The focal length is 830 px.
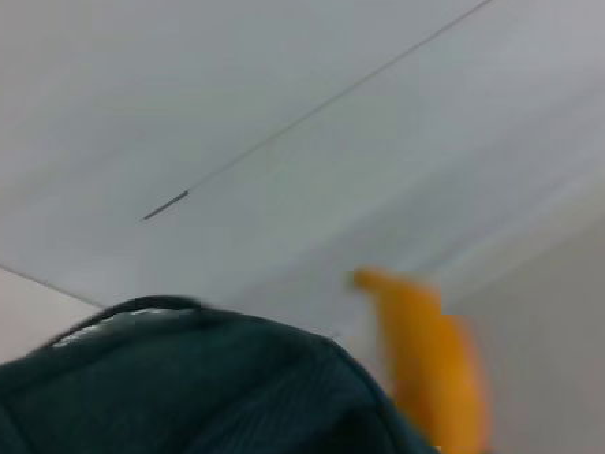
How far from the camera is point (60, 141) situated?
0.52 metres

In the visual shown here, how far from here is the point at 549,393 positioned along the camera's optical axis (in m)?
1.43

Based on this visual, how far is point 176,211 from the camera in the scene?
0.68 meters

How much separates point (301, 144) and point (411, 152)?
169 millimetres

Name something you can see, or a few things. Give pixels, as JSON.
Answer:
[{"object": "banana", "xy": [429, 371]}, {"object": "bag", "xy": [171, 436]}]

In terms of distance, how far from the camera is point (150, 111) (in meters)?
0.54

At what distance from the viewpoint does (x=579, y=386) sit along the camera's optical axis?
4.686 feet

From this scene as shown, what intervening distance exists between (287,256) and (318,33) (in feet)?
1.25

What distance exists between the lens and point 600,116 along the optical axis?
98.5 centimetres

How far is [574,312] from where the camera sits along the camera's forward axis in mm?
1446

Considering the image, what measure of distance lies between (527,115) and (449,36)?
0.26 m

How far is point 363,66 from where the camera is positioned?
2.033ft

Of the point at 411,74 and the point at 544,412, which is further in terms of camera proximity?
the point at 544,412

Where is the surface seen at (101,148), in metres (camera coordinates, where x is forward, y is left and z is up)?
(0.546, 0.133, 0.052)

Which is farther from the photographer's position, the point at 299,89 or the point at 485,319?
the point at 485,319

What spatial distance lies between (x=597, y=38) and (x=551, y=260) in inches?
28.90

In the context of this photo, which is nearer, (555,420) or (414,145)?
(414,145)

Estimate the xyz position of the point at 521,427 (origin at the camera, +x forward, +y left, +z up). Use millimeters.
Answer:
(1435, -364, -335)
